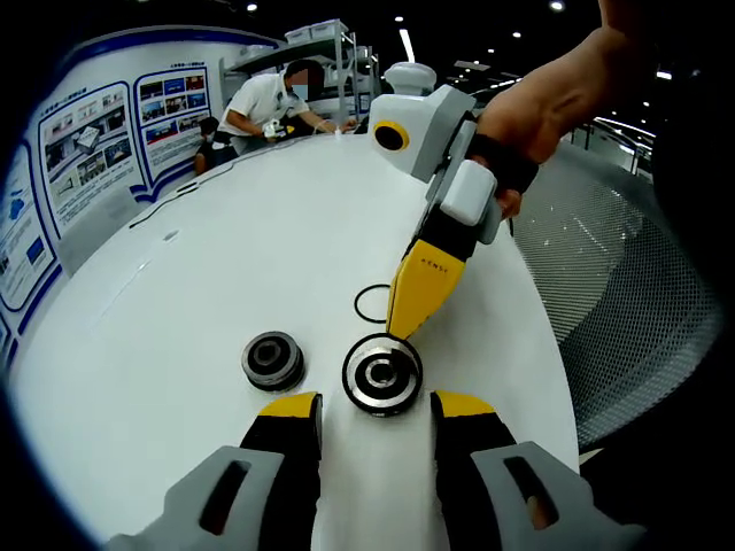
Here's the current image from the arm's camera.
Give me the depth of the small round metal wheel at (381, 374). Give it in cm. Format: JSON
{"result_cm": 13.2}
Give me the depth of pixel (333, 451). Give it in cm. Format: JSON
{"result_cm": 11.4}
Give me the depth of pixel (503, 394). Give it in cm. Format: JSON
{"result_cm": 13.3}
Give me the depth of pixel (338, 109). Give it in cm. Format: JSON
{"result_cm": 201.8}
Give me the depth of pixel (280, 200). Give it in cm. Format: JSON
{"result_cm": 41.9}
